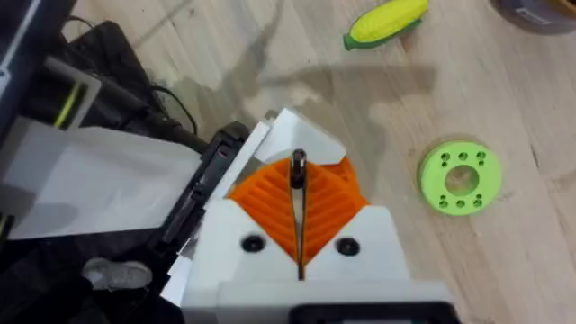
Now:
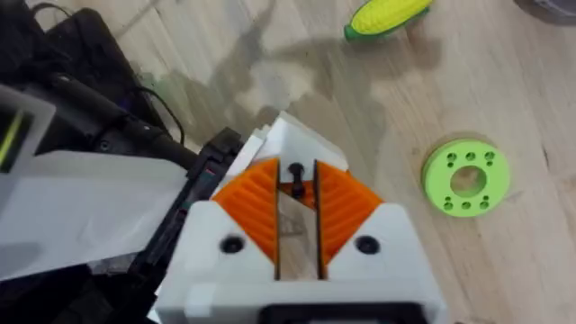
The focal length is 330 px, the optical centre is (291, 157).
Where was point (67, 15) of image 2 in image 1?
[90, 27]
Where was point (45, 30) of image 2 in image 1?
[69, 40]
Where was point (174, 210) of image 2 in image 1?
[189, 190]
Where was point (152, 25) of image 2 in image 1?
[168, 36]
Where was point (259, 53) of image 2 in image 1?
[265, 62]
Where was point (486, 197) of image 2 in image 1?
[479, 196]
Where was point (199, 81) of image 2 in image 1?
[209, 87]
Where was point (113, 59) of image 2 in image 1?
[131, 67]
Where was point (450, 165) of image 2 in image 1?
[444, 164]
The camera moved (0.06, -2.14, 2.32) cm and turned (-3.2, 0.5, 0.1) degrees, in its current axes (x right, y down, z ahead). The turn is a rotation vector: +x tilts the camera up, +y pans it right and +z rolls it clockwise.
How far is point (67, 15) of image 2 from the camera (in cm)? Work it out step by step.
Same point in image 1: (90, 27)
Lens distortion: small
With the camera's turn undone = (90, 27) rotated by (3.2, -0.5, -0.1) degrees = (81, 5)
Parallax in x = 81 - 67 = 14 px
Pixels from centre = 81 - 291 = -210 px
Depth = (focal length * move right - pixels from centre * move ahead) / parallax = (330 * 0.06 - (-210) * 2.32) / 14 = (19.8 - (-487.2)) / 14 = 507 / 14 = 36.2 cm
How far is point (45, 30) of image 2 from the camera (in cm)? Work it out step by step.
Same point in image 1: (69, 40)
Lens distortion: small
With the camera's turn undone = (69, 40) rotated by (3.2, -0.5, -0.1) degrees = (60, 18)
Parallax in x = 60 - 45 = 15 px
Pixels from centre = 60 - 291 = -231 px
Depth = (focal length * move right - pixels from centre * move ahead) / parallax = (330 * 0.06 - (-231) * 2.32) / 15 = (19.8 - (-535.92)) / 15 = 555.72 / 15 = 37.0 cm
